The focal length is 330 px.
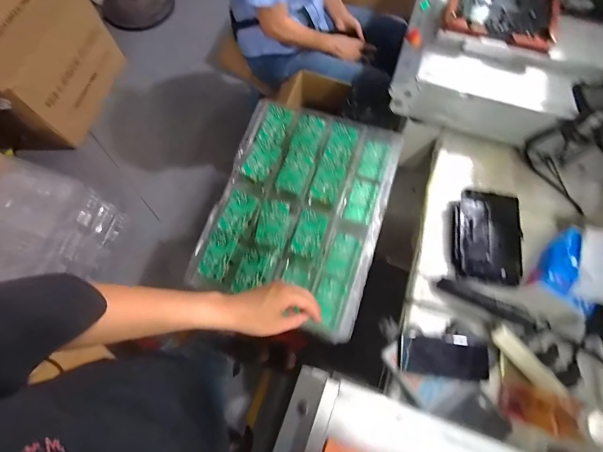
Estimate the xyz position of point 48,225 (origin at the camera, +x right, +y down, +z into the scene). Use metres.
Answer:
(-0.929, -0.001, 1.212)

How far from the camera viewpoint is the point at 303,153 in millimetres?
773

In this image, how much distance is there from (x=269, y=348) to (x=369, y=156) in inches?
36.20

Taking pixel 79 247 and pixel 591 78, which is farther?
pixel 79 247

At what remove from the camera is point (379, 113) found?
872 mm

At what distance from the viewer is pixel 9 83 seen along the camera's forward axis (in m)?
1.290

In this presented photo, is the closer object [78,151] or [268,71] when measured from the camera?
[268,71]

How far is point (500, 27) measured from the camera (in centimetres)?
65.9

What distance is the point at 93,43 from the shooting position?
59.42 inches

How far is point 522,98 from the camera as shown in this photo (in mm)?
716

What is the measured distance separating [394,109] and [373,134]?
7.5cm

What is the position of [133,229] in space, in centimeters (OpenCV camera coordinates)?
(-83.5, 1.9, 164.3)

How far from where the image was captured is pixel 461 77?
0.738 metres

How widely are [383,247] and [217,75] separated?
1493mm

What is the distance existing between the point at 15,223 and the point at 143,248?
0.514 metres

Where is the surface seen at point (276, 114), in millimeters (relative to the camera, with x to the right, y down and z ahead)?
(-60, -267, 792)

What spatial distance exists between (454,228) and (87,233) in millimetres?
1348

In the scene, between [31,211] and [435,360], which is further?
[31,211]

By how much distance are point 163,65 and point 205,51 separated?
264mm

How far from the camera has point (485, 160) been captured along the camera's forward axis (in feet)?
2.600

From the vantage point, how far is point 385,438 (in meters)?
0.472

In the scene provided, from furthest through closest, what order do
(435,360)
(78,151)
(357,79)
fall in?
(78,151)
(357,79)
(435,360)

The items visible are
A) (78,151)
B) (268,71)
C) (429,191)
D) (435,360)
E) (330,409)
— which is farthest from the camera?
(78,151)
